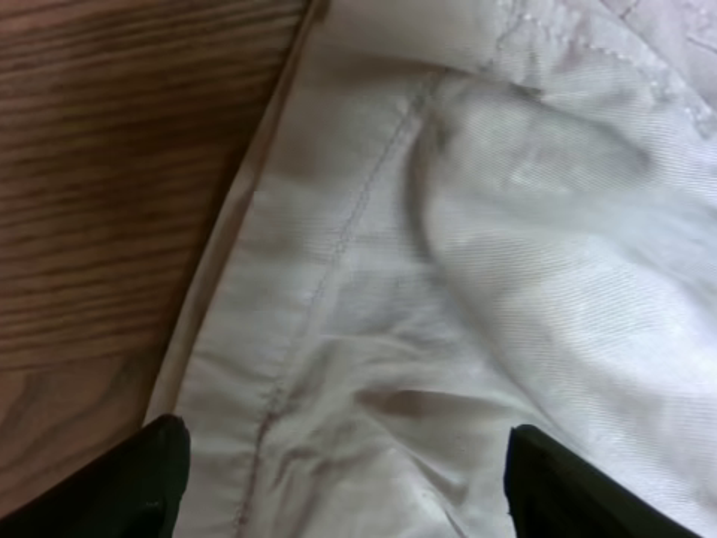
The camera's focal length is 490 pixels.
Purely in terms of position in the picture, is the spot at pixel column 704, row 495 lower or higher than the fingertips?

In the picture, the spot at pixel column 704, row 495 appears lower than the fingertips.

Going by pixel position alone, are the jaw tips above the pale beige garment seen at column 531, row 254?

No.

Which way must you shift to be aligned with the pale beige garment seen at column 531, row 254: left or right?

The answer is right.

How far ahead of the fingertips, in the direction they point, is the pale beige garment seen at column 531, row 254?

0.061 m forward.

